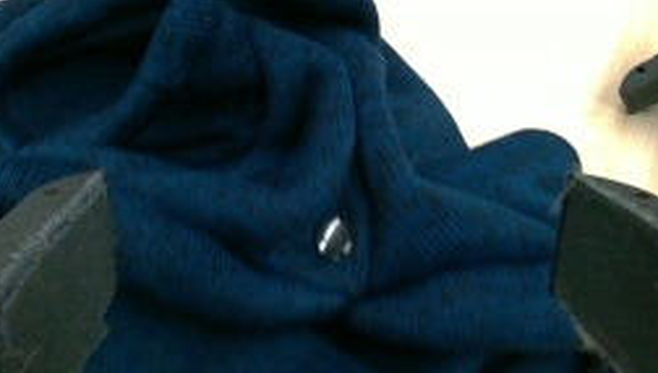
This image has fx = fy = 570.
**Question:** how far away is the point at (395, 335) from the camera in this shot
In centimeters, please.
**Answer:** 17.0 centimeters

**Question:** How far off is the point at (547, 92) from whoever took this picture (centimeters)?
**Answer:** 26.2 centimeters

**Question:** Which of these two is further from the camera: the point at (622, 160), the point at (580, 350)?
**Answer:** The point at (622, 160)

